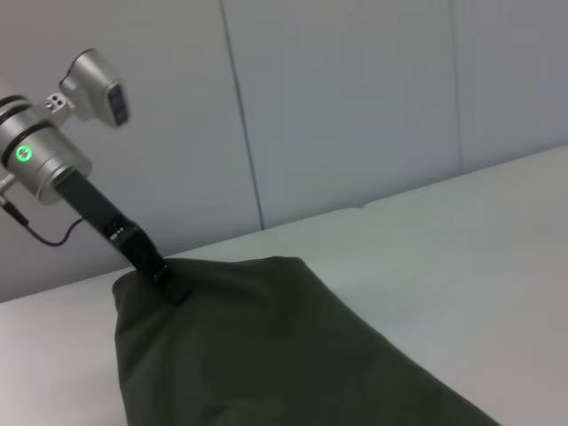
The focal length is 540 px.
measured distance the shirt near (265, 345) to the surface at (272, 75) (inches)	18.0
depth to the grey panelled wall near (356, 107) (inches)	34.0
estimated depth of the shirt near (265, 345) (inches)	18.6
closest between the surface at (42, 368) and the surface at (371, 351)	surface at (371, 351)
